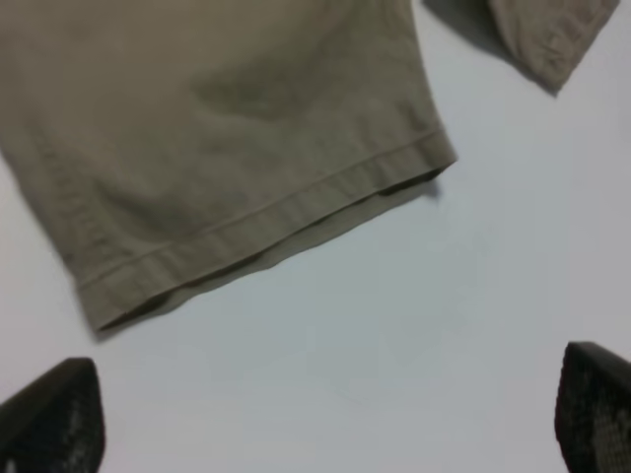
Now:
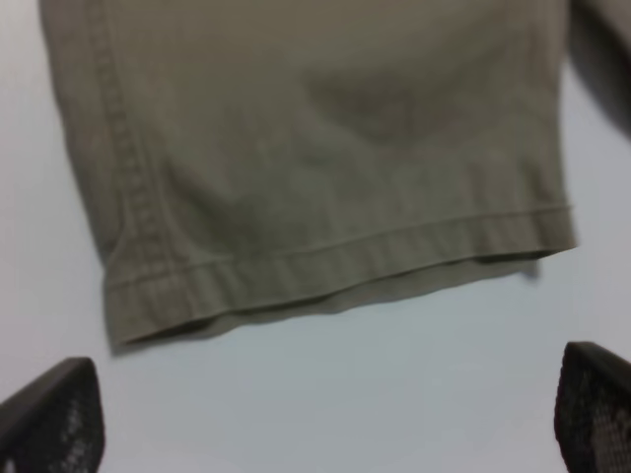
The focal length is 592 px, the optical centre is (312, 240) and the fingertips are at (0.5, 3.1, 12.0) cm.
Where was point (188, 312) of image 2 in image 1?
[144, 293]
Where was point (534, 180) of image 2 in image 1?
[410, 115]
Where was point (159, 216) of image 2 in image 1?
[102, 224]
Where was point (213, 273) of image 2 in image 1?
[158, 258]
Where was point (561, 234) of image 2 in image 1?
[442, 153]
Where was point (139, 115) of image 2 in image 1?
[66, 151]
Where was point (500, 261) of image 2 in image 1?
[401, 189]
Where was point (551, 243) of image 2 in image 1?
[436, 163]
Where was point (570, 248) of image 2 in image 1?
[453, 162]
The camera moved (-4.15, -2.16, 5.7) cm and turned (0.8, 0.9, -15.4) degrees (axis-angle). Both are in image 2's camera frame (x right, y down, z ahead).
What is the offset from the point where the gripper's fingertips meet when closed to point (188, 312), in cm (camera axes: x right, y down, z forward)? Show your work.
Same point in image 1: (144, 293)
Lens distortion: small
Without the rotation = (144, 293) rotated by (-0.8, -0.9, 15.4) degrees = (125, 253)
Shift in x = 125 - 188 = -63 px
Pixels from centre = 125 - 312 = -187 px
Depth = (focal length * move right - pixels from centre * move ahead) / shift = (592 * (-4.15) - (-187) * 5.7) / (-63) = (-2456.8 - (-1065.9)) / (-63) = -1390.9 / (-63) = 22.1 cm
Right of the camera = (x - centre x) * depth / focal length = (188 - 312) * 22.1 / 592 = -4.6 cm
Down from the camera = (y - centre y) * depth / focal length = (312 - 240) * 22.1 / 592 = 2.7 cm
From the fingertips = (right, down, depth) - fingertips = (-4.6, 2.7, 22.1) - (0.5, 3.1, 12.0) = (-5.1, -0.4, 10.1) cm
Would closing now pinch that exact spot? no
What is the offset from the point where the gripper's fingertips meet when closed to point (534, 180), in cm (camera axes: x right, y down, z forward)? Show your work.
Same point in image 1: (410, 115)
Lens distortion: small
Without the rotation = (410, 115) rotated by (-0.8, -0.9, 15.4) degrees = (429, 153)
Shift in x = 429 - 534 = -105 px
Pixels from centre = 429 - 312 = 117 px
Depth = (focal length * move right - pixels from centre * move ahead) / shift = (592 * (-4.15) - 117 * 5.7) / (-105) = (-2456.8 - 666.9) / (-105) = -3123.7 / (-105) = 29.7 cm
Right of the camera = (x - centre x) * depth / focal length = (534 - 312) * 29.7 / 592 = 11.1 cm
Down from the camera = (y - centre y) * depth / focal length = (180 - 240) * 29.7 / 592 = -3.0 cm
From the fingertips = (right, down, depth) - fingertips = (11.1, -3.0, 29.7) - (0.5, 3.1, 12.0) = (10.6, -6.1, 17.7) cm
Would closing now pinch that exact spot? no
